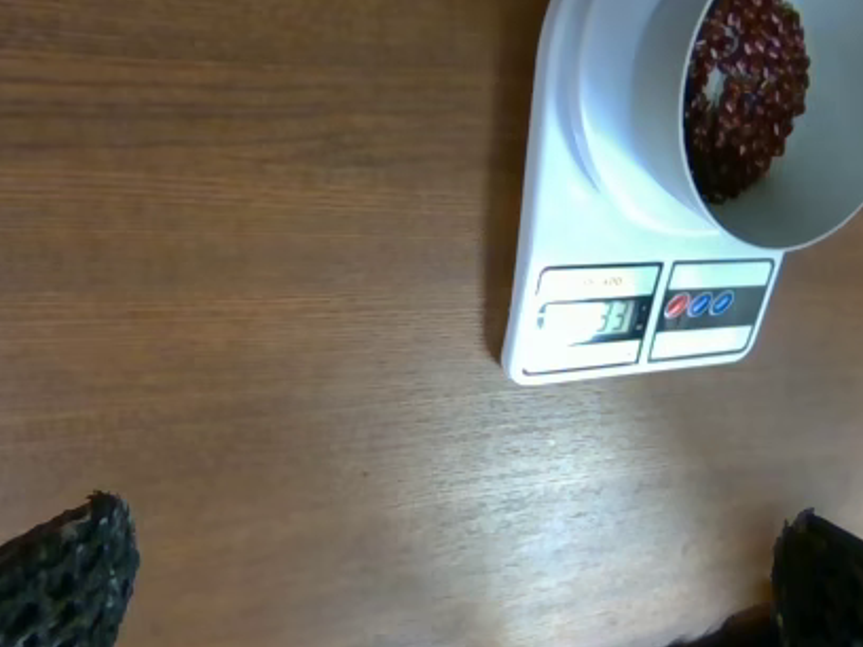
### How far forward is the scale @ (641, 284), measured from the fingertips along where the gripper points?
Roughly 22.9 centimetres.

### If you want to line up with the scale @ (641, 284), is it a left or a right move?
Right.

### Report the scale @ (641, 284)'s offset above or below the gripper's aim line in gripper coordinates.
6.4 centimetres down.

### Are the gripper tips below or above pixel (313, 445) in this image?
Below.

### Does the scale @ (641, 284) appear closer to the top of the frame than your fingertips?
Yes.

